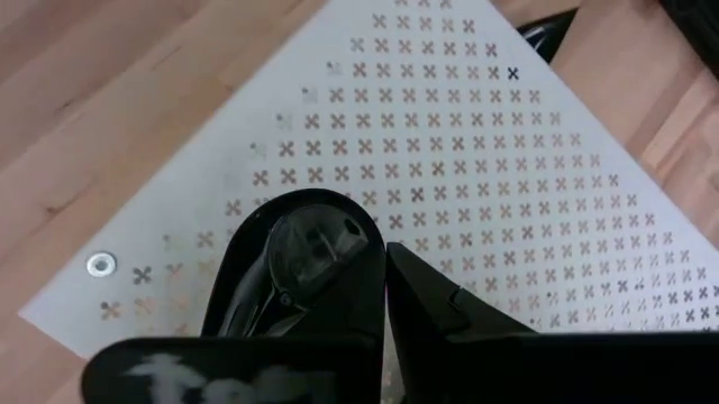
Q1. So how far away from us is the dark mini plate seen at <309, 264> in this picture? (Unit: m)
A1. Roughly 0.112 m

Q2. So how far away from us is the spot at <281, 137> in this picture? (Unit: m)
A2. Roughly 0.151 m

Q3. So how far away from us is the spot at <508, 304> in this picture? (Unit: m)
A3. Roughly 0.175 m

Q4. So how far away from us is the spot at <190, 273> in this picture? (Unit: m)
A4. Roughly 0.140 m

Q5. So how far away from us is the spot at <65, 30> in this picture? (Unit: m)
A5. Roughly 0.266 m

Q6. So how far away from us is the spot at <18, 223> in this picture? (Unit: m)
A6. Roughly 0.254 m

